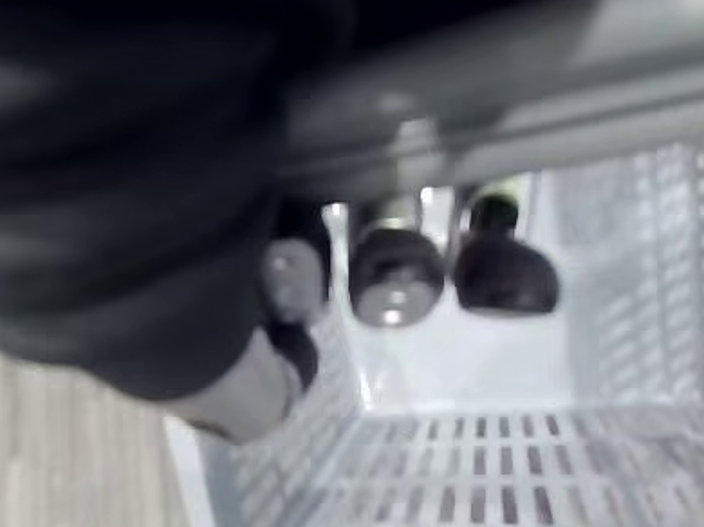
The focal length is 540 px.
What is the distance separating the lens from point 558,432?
0.36 meters

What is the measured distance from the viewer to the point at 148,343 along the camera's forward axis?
0.214ft

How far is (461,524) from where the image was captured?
279 mm

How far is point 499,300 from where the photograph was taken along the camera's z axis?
0.11 m

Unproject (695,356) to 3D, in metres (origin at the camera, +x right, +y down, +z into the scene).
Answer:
(0.221, 0.062, 0.373)

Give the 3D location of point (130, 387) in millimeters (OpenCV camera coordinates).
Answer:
(-31, 17, 73)

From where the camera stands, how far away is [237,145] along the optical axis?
0.202 feet

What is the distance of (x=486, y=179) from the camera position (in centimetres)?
8.7

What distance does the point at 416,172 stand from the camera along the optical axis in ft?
0.28

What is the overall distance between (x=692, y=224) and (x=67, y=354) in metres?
0.39

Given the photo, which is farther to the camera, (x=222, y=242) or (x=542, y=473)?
(x=542, y=473)

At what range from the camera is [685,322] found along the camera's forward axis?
1.233 feet

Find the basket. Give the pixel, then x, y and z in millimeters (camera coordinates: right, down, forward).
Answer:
[546,500], at (103, 127, 291)

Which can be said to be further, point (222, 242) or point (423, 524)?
point (423, 524)

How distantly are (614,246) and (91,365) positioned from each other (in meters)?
0.38

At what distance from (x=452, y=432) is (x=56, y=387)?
396 mm

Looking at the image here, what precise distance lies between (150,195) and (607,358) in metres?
0.39

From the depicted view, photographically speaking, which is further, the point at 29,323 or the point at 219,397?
the point at 219,397
